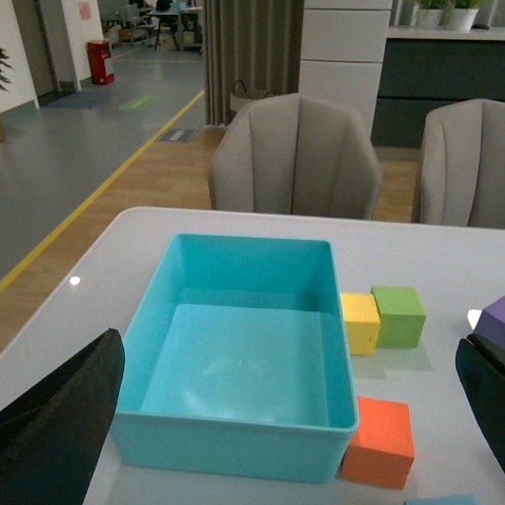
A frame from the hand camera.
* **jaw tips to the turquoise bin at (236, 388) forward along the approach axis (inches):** 11.6
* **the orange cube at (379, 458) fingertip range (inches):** 14.2
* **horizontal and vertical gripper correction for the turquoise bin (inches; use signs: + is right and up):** [-1.0, -13.1]
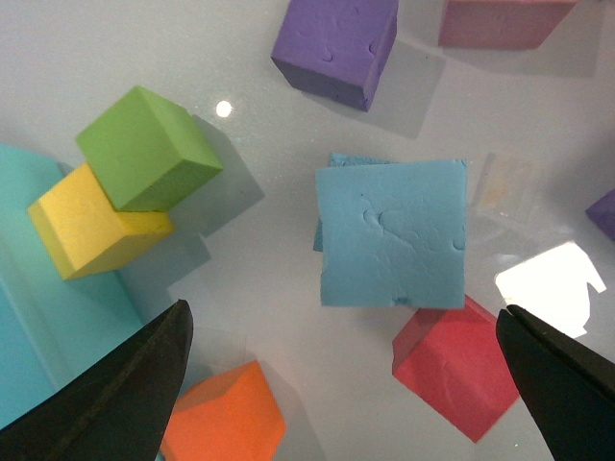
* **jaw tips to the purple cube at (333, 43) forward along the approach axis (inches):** 6.6
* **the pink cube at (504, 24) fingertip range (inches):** 8.9
